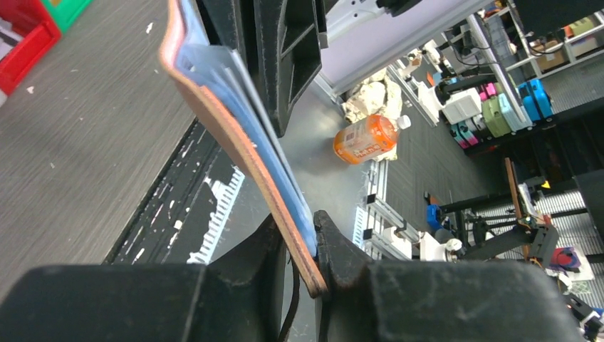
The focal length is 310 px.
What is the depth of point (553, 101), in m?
4.01
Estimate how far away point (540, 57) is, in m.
4.09
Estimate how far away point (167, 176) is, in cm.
49.0
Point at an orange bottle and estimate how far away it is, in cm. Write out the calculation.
Position in the image: (367, 138)
Edge pixels: (335, 153), (409, 119)
Apparent span = √((409 - 335)² + (153 - 119)²) = 81 px
Physical span ≈ 20.2 cm
Distance = focal length × physical span / apparent span = 310 × 20.2 / 81 = 77.3 cm
